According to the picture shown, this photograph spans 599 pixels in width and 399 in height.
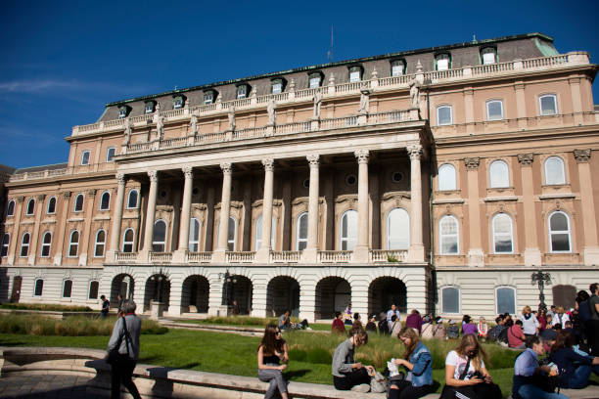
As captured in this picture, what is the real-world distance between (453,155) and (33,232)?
43.8 m

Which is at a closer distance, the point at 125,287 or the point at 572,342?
the point at 572,342

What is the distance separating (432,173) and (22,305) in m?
31.4

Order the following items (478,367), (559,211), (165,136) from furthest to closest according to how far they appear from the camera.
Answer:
(165,136), (559,211), (478,367)

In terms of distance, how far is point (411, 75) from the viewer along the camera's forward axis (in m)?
37.8

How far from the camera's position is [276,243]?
3847cm

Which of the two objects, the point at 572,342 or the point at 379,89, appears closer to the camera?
the point at 572,342

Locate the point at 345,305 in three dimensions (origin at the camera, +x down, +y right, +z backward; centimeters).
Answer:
(780, 334, -3534)

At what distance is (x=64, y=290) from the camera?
47406mm

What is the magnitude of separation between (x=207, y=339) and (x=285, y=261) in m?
14.9

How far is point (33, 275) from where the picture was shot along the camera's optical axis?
1946 inches

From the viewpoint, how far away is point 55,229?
50500 mm

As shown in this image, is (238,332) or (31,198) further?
(31,198)

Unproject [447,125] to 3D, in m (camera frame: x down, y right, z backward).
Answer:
(-5.57, 11.17, -36.25)

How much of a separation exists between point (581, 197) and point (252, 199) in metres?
24.4

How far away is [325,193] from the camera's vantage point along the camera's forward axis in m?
37.8

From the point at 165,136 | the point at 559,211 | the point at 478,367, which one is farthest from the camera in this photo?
the point at 165,136

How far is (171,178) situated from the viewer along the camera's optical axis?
44156mm

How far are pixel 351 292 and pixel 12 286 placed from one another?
3870cm

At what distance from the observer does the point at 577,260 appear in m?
30.5

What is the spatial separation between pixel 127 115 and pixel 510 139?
37.6 m

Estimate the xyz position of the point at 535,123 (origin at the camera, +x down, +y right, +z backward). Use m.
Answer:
(-5.35, 16.67, -33.94)

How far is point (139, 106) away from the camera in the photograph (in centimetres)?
5112
